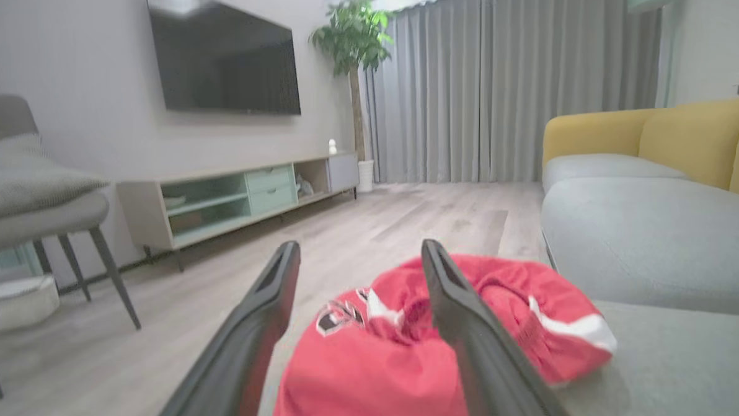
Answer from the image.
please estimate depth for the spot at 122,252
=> 163 centimetres
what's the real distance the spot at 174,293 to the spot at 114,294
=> 34 centimetres
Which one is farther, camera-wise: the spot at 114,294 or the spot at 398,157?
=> The spot at 398,157
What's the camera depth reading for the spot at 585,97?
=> 305 centimetres
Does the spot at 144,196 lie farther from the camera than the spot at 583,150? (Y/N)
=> N
